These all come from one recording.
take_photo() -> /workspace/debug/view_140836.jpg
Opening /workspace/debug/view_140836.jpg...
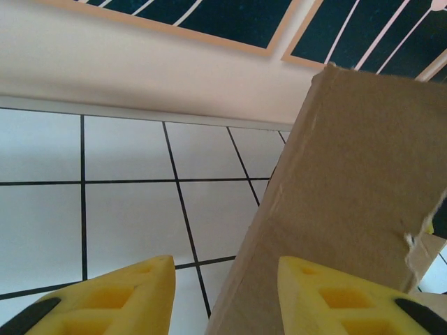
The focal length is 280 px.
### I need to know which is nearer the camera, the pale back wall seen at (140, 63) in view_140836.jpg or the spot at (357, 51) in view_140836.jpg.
the pale back wall seen at (140, 63) in view_140836.jpg

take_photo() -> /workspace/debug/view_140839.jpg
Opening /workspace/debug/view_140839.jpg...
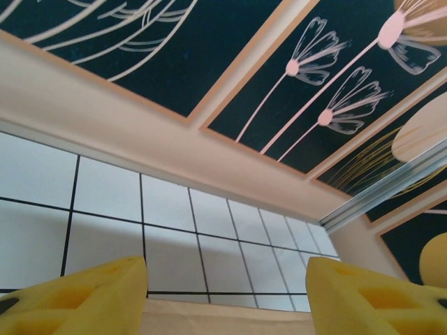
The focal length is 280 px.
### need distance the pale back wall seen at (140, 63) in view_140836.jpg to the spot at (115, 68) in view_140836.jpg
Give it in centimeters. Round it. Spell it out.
three centimetres

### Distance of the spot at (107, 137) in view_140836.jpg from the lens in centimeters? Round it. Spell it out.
thirty-two centimetres

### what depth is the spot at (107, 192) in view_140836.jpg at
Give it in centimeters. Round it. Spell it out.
twenty-eight centimetres

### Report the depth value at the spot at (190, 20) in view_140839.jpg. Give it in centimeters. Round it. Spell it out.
thirty-four centimetres

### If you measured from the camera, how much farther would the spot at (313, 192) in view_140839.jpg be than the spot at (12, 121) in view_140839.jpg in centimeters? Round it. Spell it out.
thirty-seven centimetres

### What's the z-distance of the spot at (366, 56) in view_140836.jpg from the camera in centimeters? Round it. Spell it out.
forty-five centimetres

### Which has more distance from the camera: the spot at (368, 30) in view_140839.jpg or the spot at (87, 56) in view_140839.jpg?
the spot at (368, 30) in view_140839.jpg

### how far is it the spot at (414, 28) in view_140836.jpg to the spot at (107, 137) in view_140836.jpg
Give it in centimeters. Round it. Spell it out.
forty-nine centimetres

